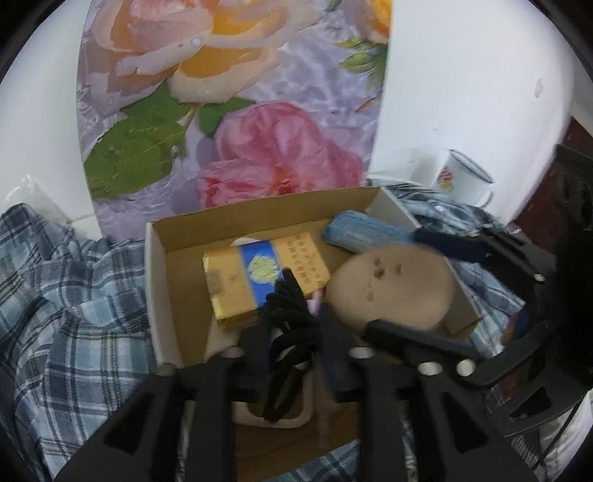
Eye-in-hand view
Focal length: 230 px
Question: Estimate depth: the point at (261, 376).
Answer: 71 mm.

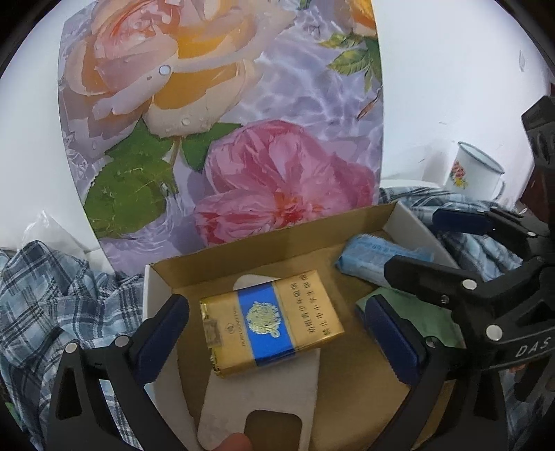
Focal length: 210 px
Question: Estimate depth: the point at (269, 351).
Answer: 113 mm.

